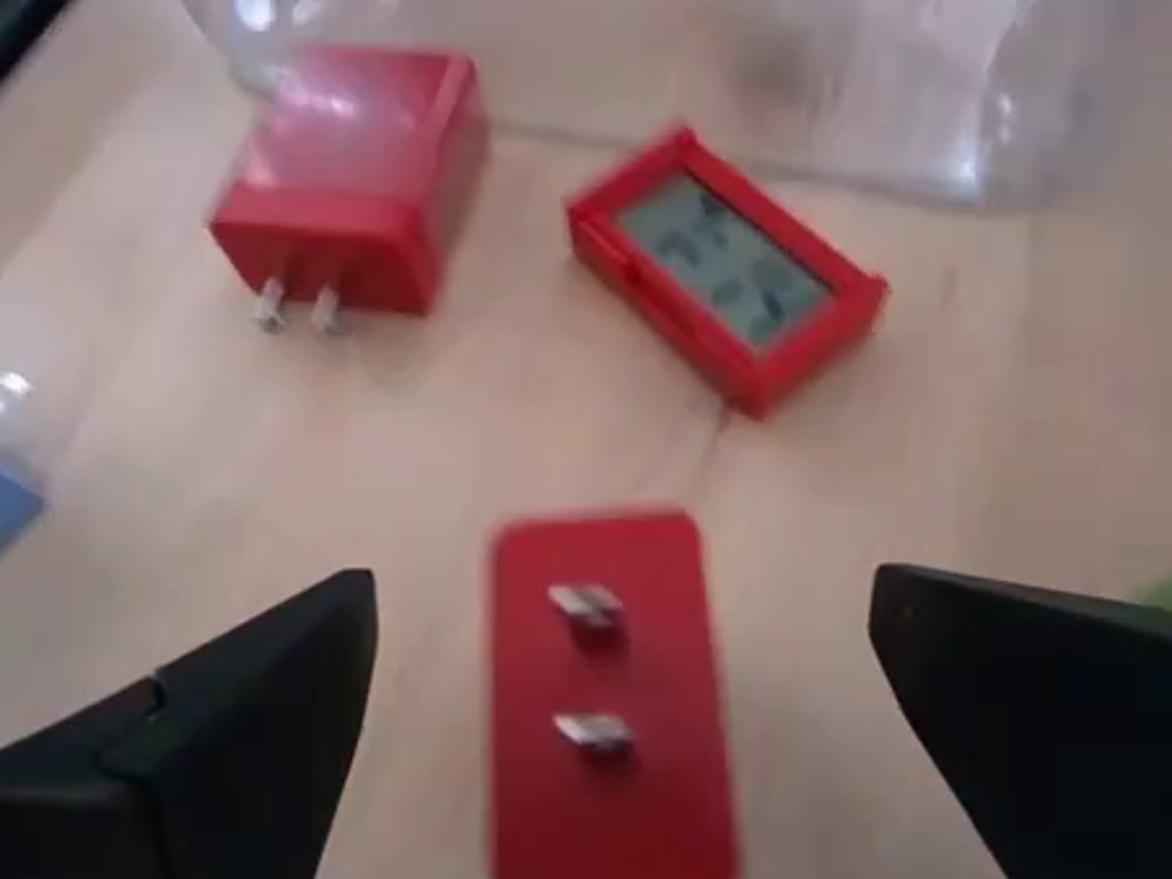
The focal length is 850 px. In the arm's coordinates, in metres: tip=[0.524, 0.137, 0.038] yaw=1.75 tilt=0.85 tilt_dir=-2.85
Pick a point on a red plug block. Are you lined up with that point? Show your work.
Red plug block: pixel (608, 701)
Where the gripper would land if lowered straight down: (638, 607)
Offset right in the image ~ -0.003 m
Offset up in the image ~ -0.014 m
Image right, in the arm's axes = (cos(yaw), sin(yaw)) = (cos(1.75), sin(1.75)) = (-0.178, 0.984)
Image up, in the arm's axes = (-sin(yaw), cos(yaw)) = (-0.984, -0.178)
Move = offset right * image right + offset up * image up = -0.003 * (-0.178, 0.984) + (-0.014) * (-0.984, -0.178) = (0.014, 0.000) m
New position = tip + move = (0.524, 0.137) + (0.014, 0.000) = (0.538, 0.137) m
Distance to move = sqrt(0.014**2 + 0.000**2) = 0.014 m
Lined up (within 0.02 m)? 0.014 < 0.02, so yes
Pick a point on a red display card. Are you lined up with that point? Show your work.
Red display card: pixel (729, 265)
Where the gripper would land if lowered straight down: (638, 607)
Offset right in the image ~ 0.021 m
Offset up in the image ~ 0.084 m
Image right, in the arm's axes = (cos(yaw), sin(yaw)) = (cos(1.75), sin(1.75)) = (-0.178, 0.984)
Image up, in the arm's axes = (-sin(yaw), cos(yaw)) = (-0.984, -0.178)
Move = offset right * image right + offset up * image up = 0.021 * (-0.178, 0.984) + 0.084 * (-0.984, -0.178) = (-0.086, 0.006) m
New position = tip + move = (0.524, 0.137) + (-0.086, 0.006) = (0.438, 0.143) m
Distance to move = sqrt((-0.086)**2 + 0.006**2) = 0.086 m
Lined up (within 0.02 m)? 0.086 >= 0.02, so no
